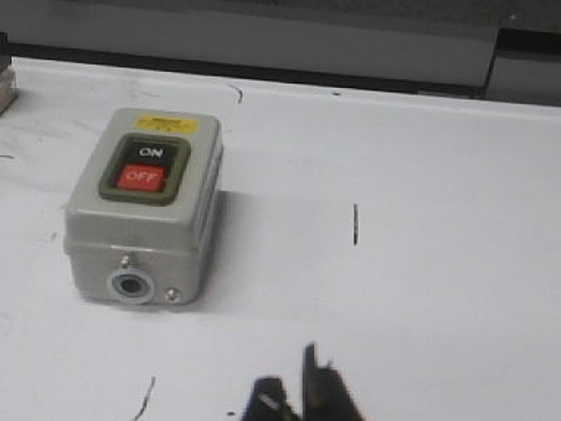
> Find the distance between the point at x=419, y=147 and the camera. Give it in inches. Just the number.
18.3
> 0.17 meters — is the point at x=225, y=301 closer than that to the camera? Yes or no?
No.
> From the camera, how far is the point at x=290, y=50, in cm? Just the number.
52.3
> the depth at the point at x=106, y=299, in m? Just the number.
0.332
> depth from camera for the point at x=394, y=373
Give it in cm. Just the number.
30.8
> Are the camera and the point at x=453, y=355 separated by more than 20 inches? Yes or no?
No.
